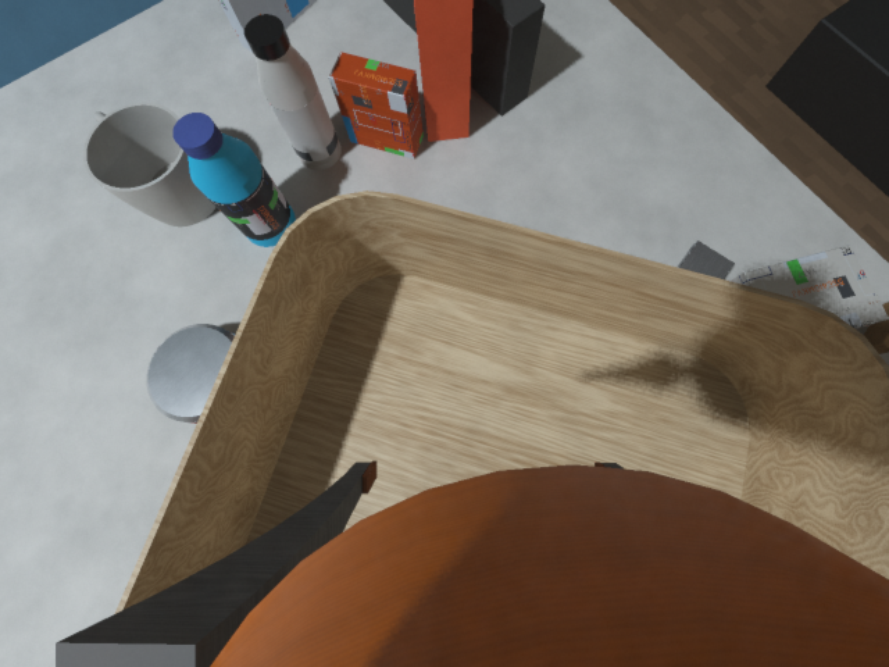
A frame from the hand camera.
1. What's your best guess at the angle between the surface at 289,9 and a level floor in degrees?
90
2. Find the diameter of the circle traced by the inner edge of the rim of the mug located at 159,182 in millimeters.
83
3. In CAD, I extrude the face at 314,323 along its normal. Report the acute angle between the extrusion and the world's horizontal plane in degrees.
0
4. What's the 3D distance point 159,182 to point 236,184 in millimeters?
84
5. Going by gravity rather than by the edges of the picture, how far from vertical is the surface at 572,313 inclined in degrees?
1
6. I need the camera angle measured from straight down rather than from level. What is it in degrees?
15
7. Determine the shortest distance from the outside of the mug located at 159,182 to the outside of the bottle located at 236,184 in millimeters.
25
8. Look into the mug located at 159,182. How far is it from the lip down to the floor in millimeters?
69
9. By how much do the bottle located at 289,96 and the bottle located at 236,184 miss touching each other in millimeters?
44
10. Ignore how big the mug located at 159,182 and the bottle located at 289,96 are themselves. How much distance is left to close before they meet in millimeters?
77
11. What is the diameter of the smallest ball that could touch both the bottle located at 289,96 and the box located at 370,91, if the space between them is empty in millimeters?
11
